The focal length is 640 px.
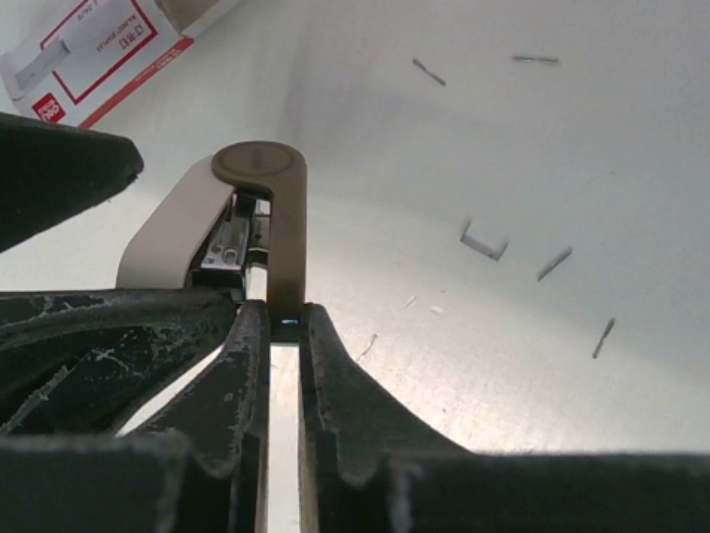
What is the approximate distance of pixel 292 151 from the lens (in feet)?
0.58

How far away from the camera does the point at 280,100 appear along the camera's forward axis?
20.8 cm

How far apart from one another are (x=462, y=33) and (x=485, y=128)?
0.094ft

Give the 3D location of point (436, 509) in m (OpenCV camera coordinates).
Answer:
(0.004, 0.012, 0.033)

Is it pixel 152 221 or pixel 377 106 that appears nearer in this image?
pixel 152 221

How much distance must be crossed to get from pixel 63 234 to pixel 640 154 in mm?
204

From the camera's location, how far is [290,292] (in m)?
0.14

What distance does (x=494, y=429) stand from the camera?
0.668ft

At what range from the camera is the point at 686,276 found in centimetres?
18.1

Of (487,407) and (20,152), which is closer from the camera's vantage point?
(20,152)

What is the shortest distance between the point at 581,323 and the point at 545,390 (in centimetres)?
2.3

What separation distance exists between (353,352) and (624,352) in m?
0.08

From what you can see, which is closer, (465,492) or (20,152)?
(465,492)

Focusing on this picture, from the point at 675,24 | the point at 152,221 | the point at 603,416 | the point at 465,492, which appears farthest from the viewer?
the point at 603,416

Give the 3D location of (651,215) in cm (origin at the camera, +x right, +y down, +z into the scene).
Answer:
(8.0, -1.4, 18.2)

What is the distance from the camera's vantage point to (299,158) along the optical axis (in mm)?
175

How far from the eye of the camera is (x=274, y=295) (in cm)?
13.5

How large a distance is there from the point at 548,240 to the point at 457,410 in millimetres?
60

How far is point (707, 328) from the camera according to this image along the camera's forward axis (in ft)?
0.60

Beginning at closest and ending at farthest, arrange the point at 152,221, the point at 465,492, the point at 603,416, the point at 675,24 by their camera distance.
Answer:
the point at 465,492
the point at 152,221
the point at 675,24
the point at 603,416

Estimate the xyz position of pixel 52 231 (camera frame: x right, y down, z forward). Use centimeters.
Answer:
(-12.1, -1.4, 24.4)

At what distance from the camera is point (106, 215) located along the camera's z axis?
0.24 m

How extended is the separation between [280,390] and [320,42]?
14.0 cm
